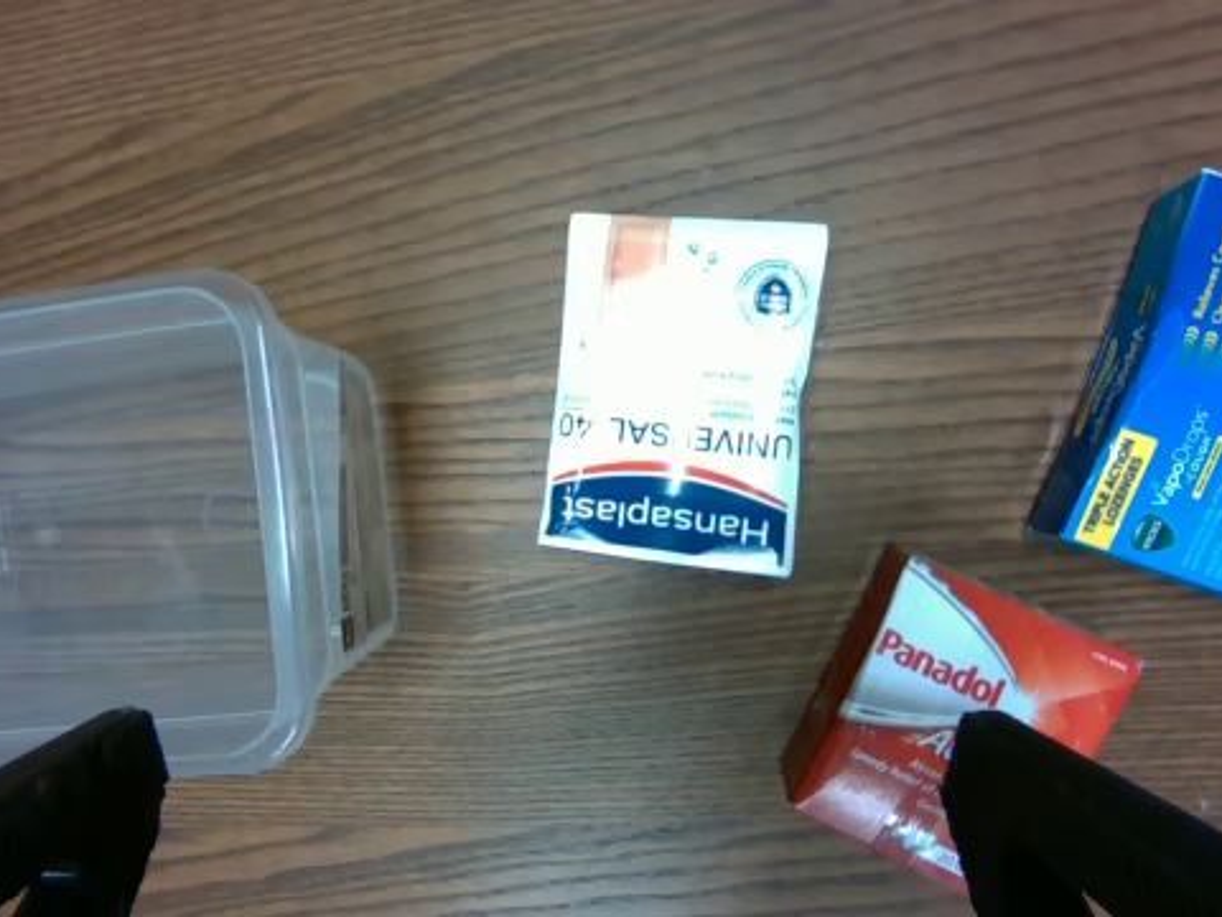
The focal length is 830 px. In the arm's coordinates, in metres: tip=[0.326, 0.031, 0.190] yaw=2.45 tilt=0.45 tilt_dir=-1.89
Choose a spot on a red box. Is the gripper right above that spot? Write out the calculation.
Red box: pixel (953, 650)
Spot straight below the gripper: (635, 561)
Offset right in the image ≈ 0.094 m
Offset up in the image ≈ -0.024 m
Image right, in the arm's axes = (cos(yaw), sin(yaw)) = (cos(2.45), sin(2.45)) = (-0.770, 0.638)
Image up, in the arm's axes = (-sin(yaw), cos(yaw)) = (-0.638, -0.770)
Move = offset right × image right + offset up × image up = 0.094 × (-0.770, 0.638) + (-0.024) × (-0.638, -0.770) = (-0.057, 0.078) m
Target = tip + move = (0.326, 0.031) + (-0.057, 0.078) = (0.269, 0.109) m
Distance to move = √((-0.057)² + 0.078²) = 0.097 m
Lined up (within 0.02 m)? 0.097 ≥ 0.02, so no
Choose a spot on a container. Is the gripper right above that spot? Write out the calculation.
Container: pixel (67, 536)
Spot straight below the gripper: (635, 561)
Offset right in the image ≈ -0.235 m
Offset up in the image ≈ -0.004 m
Image right, in the arm's axes = (cos(yaw), sin(yaw)) = (cos(2.45), sin(2.45)) = (-0.770, 0.638)
Image up, in the arm's axes = (-sin(yaw), cos(yaw)) = (-0.638, -0.770)
Move = offset right × image right + offset up × image up = -0.235 × (-0.770, 0.638) + (-0.004) × (-0.638, -0.770) = (0.184, -0.147) m
Target = tip + move = (0.326, 0.031) + (0.184, -0.147) = (0.510, -0.116) m
Distance to move = √(0.184² + (-0.147)²) = 0.236 m
Lined up (within 0.02 m)? 0.236 ≥ 0.02, so no
